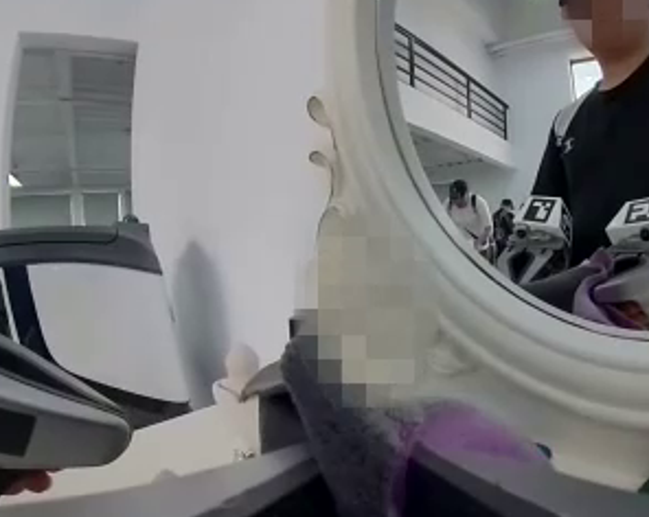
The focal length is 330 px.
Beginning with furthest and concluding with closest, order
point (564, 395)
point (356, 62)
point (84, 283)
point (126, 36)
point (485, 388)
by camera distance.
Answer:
point (126, 36) → point (84, 283) → point (356, 62) → point (485, 388) → point (564, 395)

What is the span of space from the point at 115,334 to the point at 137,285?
0.101 metres

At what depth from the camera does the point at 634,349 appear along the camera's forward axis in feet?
0.487

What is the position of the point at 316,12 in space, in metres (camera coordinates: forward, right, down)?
(0.379, -0.019, -0.316)

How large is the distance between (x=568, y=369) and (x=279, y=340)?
17.50 inches

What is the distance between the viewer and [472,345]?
22.8cm

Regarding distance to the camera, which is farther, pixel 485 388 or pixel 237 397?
pixel 237 397

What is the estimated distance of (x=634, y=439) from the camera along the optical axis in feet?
0.463

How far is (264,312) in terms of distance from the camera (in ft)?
1.893

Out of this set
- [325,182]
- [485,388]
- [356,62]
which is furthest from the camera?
[325,182]

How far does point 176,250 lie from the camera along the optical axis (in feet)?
3.534

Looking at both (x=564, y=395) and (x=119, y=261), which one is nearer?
(x=564, y=395)

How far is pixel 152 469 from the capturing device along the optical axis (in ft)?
1.105

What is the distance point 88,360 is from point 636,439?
0.754 meters

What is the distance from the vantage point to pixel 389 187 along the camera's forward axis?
287 millimetres

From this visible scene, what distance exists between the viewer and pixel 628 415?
5.39 inches

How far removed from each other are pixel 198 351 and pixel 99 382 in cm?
43.8

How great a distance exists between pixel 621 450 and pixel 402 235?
235 millimetres

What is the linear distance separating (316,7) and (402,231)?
0.327 metres

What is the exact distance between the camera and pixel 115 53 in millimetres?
1973

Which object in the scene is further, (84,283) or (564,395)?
(84,283)

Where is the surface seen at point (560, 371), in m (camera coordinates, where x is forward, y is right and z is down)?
(0.174, 0.151, 0.073)

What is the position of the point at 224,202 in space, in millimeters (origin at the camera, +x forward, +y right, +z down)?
(680, -205, -115)
